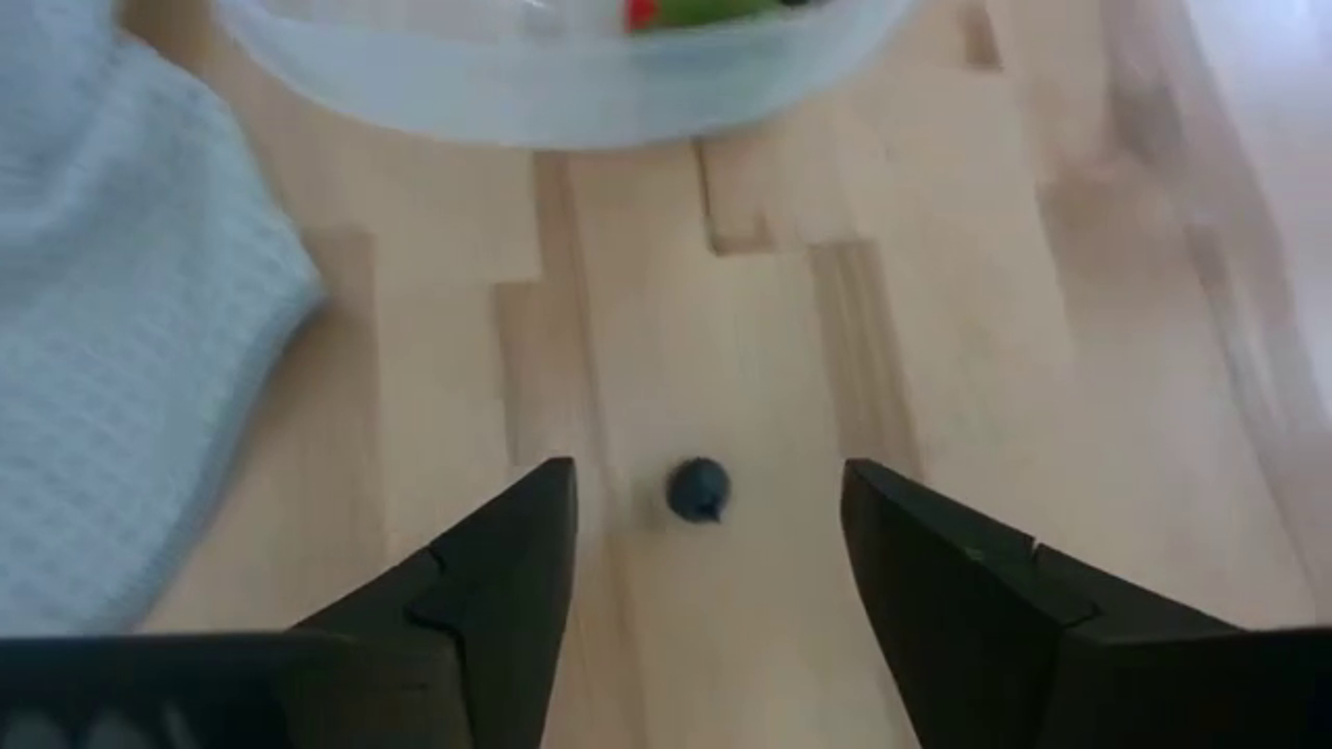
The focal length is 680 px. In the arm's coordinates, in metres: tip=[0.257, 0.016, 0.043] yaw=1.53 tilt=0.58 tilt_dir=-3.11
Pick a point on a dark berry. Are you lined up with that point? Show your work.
Dark berry: pixel (698, 489)
Spot straight below the gripper: (716, 501)
Error right in the image ~ -0.004 m
Error up in the image ~ 0.002 m
Image right, in the arm's axes = (cos(yaw), sin(yaw)) = (cos(1.53), sin(1.53)) = (0.041, 0.999)
Image up, in the arm's axes = (-sin(yaw), cos(yaw)) = (-0.999, 0.041)
Move = error right * image right + error up * image up = -0.004 * (0.041, 0.999) + 0.002 * (-0.999, 0.041) = (-0.002, -0.004) m
Target = tip + move = (0.257, 0.016) + (-0.002, -0.004) = (0.255, 0.012) m
Length of the move = sqrt((-0.002)**2 + (-0.004)**2) = 0.004 m
Lined up (within 0.02 m)? 0.004 < 0.02, so yes
